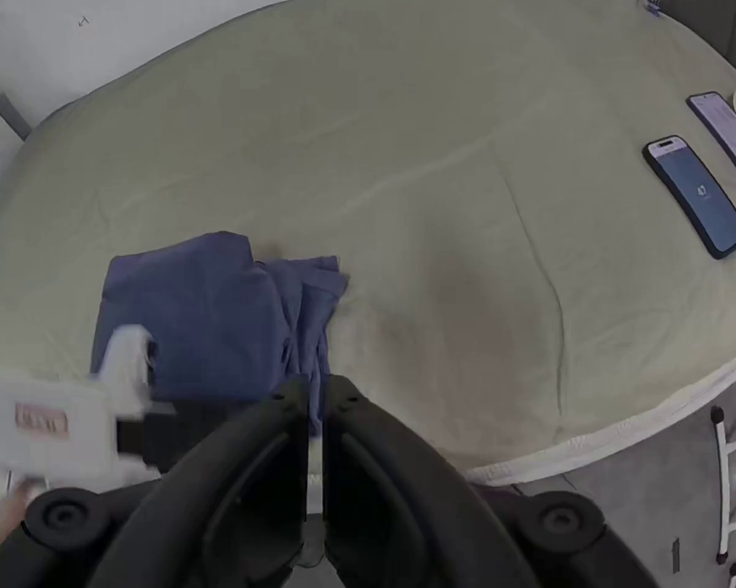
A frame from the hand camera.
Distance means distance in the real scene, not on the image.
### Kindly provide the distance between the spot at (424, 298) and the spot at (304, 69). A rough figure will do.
Roughly 45 centimeters.

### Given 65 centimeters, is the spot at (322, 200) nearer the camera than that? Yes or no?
Yes.

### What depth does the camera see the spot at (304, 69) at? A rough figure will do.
About 48 centimeters from the camera.

